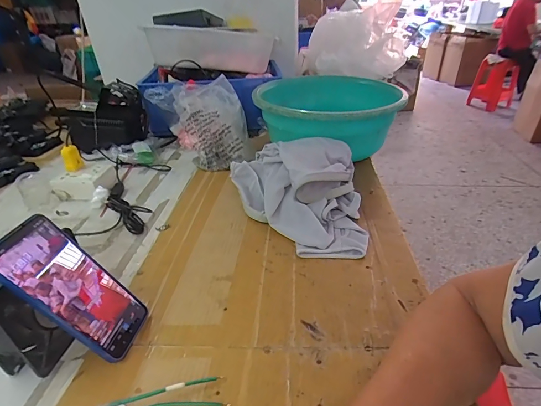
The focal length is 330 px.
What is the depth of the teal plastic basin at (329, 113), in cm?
82.0
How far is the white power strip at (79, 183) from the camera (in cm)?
68.1
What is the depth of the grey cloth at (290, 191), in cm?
60.0
